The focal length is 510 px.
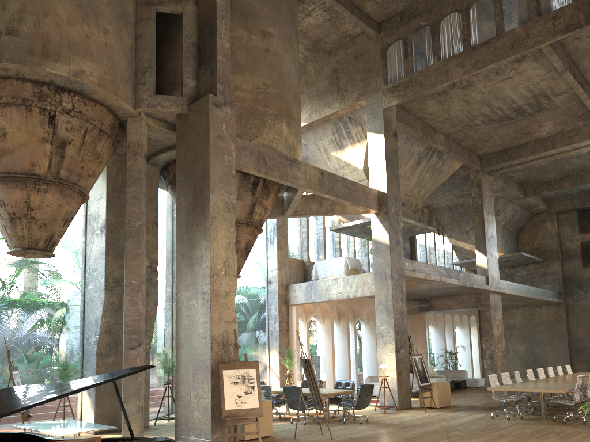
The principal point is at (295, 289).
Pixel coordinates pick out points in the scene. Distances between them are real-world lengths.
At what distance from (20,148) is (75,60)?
70.1 inches

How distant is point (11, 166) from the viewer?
8.87 meters

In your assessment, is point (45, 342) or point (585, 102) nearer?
point (585, 102)

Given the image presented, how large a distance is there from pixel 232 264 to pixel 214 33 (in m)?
4.50

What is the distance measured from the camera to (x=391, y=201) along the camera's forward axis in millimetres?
14836

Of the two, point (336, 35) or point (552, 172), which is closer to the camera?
point (336, 35)

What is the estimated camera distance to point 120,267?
37.8ft

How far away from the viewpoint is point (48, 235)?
9496 millimetres

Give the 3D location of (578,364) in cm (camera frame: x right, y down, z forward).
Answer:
(1456, 386, 2598)

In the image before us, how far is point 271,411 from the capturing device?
402 inches

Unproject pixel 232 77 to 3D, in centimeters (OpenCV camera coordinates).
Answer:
(-144, -489, 1166)

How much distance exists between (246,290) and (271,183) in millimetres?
44319

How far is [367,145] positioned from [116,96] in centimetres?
828

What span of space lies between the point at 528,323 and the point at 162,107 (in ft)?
78.9

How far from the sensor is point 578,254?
2636 centimetres

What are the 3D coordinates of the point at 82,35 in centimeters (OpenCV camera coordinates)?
(-365, -435, 868)

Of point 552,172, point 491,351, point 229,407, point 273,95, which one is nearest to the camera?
point 229,407

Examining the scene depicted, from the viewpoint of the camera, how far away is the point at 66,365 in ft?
35.5

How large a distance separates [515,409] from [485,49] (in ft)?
30.1

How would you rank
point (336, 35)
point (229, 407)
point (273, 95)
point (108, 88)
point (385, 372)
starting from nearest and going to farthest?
point (229, 407)
point (108, 88)
point (273, 95)
point (385, 372)
point (336, 35)

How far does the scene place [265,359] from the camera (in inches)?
2258

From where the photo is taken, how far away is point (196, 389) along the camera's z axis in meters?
9.00

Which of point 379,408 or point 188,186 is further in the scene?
point 379,408
